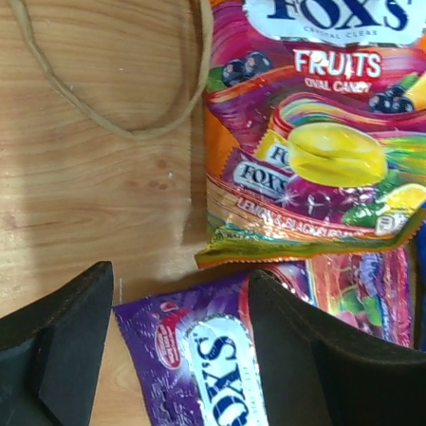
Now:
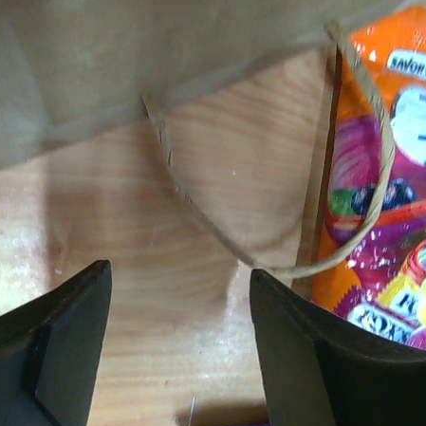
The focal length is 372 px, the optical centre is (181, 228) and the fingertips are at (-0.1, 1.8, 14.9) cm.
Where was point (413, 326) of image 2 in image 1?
[287, 175]
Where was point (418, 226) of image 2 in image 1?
[278, 89]
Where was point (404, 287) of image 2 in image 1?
[274, 141]
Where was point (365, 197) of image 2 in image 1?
[232, 71]
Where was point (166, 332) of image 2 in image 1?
[85, 219]
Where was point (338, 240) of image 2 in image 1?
[216, 111]
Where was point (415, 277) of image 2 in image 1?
[281, 132]
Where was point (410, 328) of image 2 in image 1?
[285, 177]
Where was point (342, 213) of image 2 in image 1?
[216, 88]
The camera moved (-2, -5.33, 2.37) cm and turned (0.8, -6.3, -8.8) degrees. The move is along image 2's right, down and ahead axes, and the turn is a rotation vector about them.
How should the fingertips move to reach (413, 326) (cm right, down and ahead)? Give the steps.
Match in image 1: (287, 175)
Lens distortion: small
Without the rotation = (287, 175) rotated by (-0.8, 6.3, 8.8) degrees = (339, 199)
Disparity in y = 199 - 326 = -127 px
Pixels from centre = 199 - 228 = -29 px
Depth = (focal length × move down - pixels from centre × move ahead) / disparity = (372 × (-5.33) - (-29) × 2.37) / (-127) = (-1982.76 - (-68.73)) / (-127) = -1914.03 / (-127) = 15.1 cm
Right of the camera ≈ 9.6 cm
Down from the camera ≈ 4.0 cm
From the fingertips = (right, down, depth) - fingertips = (9.6, 4.0, 15.1) - (-0.1, 1.8, 14.9) = (9.7, 2.2, 0.2) cm
Between the fingers? no
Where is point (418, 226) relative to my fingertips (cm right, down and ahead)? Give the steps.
Match in image 1: (278, 89)
Lens distortion: small
Without the rotation = (278, 89) rotated by (-0.8, 6.3, 8.8) degrees = (343, 110)
Disparity in y = 110 - 226 = -116 px
Pixels from centre = 110 - 228 = -118 px
Depth = (focal length × move down - pixels from centre × move ahead) / disparity = (372 × (-5.33) - (-118) × 2.37) / (-116) = (-1982.76 - (-279.66)) / (-116) = -1703.1 / (-116) = 14.7 cm
Right of the camera = (x - centre x) × depth / focal length = (418 - 181) × 14.7 / 372 = 9.4 cm
Down from the camera = (y - centre y) × depth / focal length = (226 - 228) × 14.7 / 372 = -0.1 cm
From the fingertips = (right, down, depth) - fingertips = (9.4, -0.1, 14.7) - (-0.1, 1.8, 14.9) = (9.5, -1.9, -0.2) cm
Between the fingers? no
